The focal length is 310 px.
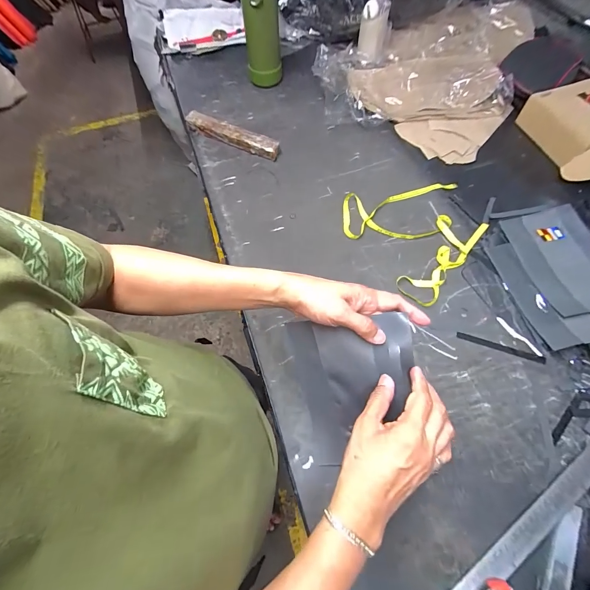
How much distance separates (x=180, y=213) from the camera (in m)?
2.09

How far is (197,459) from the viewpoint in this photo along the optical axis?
0.26 m

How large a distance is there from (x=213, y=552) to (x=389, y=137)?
892 mm

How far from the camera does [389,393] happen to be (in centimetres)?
33.7

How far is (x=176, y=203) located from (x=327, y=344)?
6.539 ft

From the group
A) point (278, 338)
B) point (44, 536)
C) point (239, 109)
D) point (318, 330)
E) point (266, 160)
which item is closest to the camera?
point (44, 536)

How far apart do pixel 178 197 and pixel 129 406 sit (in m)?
2.08

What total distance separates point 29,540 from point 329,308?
11.18 inches

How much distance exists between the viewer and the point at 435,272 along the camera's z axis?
0.60m

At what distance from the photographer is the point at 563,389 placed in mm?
500

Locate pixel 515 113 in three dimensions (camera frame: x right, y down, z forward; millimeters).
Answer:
(602, -494, 839)

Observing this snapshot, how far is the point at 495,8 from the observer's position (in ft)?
3.45

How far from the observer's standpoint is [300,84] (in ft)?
2.90

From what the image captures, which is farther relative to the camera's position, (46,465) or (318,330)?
(318,330)

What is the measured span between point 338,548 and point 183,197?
2.12 metres

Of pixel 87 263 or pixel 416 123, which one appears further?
pixel 416 123

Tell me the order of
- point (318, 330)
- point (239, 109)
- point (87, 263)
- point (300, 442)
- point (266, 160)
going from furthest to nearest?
1. point (239, 109)
2. point (266, 160)
3. point (300, 442)
4. point (318, 330)
5. point (87, 263)

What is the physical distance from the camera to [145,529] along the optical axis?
209 millimetres

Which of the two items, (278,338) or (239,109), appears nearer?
(278,338)

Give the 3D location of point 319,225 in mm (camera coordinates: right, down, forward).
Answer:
(52, -150, 665)

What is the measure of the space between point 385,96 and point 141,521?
103.1 cm

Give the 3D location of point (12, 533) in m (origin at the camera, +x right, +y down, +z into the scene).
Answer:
(-0.137, 0.116, 0.150)

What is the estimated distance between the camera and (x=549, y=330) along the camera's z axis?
52.9 centimetres
